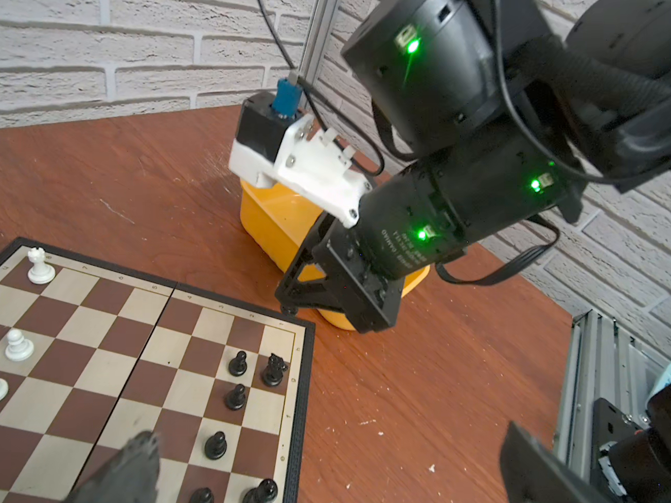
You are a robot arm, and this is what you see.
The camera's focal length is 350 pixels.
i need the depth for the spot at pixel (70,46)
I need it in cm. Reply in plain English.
About 43.9 cm from the camera.
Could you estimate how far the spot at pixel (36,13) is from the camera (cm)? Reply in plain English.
39.7 cm, roughly.
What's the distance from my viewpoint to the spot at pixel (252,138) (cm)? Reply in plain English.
21.2 cm.
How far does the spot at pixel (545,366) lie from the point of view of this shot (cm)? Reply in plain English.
Somewhere near 49.6 cm.
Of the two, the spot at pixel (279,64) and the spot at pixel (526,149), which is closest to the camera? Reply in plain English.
The spot at pixel (526,149), I think.
